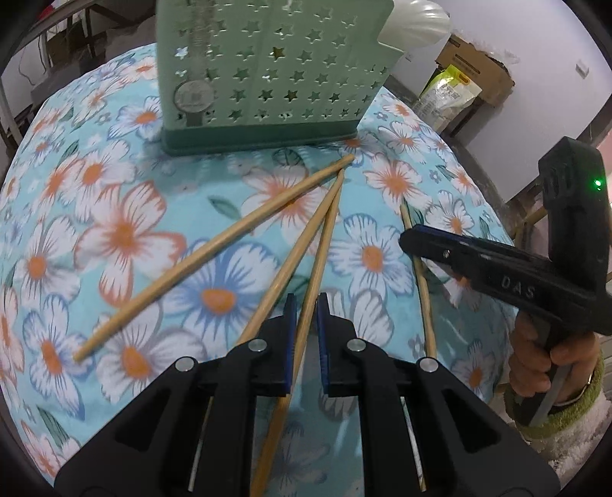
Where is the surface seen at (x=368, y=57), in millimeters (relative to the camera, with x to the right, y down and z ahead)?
(43, -131, 123)

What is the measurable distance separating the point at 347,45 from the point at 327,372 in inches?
6.90

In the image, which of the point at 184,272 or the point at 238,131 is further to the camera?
the point at 238,131

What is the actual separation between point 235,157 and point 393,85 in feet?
6.87

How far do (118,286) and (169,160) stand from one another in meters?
0.09

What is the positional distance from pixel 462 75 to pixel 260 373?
1675 mm

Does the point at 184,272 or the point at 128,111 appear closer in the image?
the point at 184,272

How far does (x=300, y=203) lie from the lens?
0.496 feet

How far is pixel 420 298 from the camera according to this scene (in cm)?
14.6

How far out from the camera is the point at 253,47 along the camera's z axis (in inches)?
3.73

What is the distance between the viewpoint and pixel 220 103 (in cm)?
12.5

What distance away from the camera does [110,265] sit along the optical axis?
0.10 meters

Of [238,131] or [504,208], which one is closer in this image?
[238,131]

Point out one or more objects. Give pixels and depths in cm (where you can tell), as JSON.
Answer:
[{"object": "cardboard box", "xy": [474, 65]}, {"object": "green star-perforated utensil holder", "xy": [267, 73], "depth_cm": 11.6}]

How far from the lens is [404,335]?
13.0 centimetres

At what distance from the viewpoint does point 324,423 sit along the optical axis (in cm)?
9.5

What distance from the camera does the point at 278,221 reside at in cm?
14.1

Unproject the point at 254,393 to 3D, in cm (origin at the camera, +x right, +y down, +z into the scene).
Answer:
(-1.7, 4.9, 6.3)
